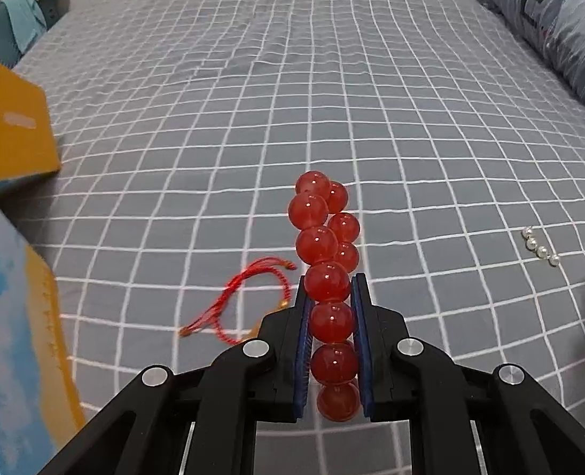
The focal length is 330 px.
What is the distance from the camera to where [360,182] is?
12.75 inches

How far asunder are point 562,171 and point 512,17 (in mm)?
608

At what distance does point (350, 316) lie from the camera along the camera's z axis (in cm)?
9.4

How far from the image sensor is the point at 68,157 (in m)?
0.382

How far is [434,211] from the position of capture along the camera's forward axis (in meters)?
0.297

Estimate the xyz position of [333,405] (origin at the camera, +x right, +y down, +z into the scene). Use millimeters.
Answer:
(12, 55, 96)

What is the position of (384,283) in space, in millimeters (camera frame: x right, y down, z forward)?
(73, 38, 255)

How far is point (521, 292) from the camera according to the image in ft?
0.776

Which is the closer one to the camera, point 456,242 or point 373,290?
point 373,290

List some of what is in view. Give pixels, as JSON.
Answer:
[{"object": "red bead bracelet", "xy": [323, 243]}]

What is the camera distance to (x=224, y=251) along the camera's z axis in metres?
0.281

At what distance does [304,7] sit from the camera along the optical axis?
26.03 inches

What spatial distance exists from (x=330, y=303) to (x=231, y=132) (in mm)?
340

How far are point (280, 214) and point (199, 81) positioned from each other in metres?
0.325

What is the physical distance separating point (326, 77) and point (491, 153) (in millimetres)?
277

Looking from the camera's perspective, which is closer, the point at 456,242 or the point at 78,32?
the point at 456,242

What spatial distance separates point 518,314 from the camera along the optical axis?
0.742 feet

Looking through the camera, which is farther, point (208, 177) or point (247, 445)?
point (208, 177)
